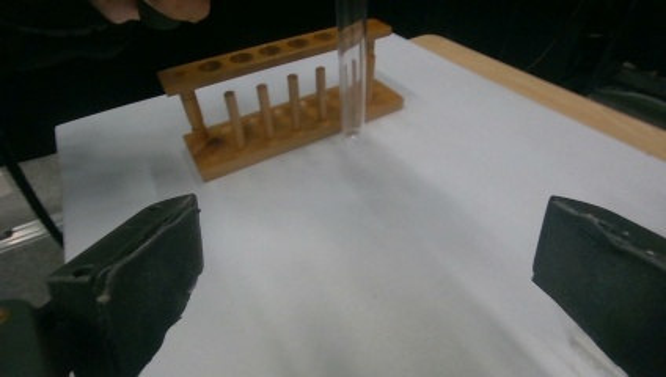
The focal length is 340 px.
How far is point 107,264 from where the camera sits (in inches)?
2.40

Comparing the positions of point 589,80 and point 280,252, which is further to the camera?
point 589,80

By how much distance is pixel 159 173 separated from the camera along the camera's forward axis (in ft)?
1.10

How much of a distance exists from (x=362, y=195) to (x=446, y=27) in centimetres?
141.1

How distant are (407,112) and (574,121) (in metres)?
0.18

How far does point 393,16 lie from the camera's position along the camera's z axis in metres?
1.38

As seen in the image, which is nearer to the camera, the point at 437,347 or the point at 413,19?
the point at 437,347

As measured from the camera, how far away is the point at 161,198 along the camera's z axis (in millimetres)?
311

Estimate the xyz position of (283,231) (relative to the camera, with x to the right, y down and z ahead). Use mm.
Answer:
(-40, 35, 278)

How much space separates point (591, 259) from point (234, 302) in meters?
0.21

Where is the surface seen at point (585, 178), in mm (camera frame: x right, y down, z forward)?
(233, -9, 312)

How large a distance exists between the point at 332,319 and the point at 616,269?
0.598ft

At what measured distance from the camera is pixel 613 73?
1.52 metres

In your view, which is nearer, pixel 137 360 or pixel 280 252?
pixel 137 360

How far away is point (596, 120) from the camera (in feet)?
1.36

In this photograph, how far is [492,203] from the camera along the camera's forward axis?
0.29 metres

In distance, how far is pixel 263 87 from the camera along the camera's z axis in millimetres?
306
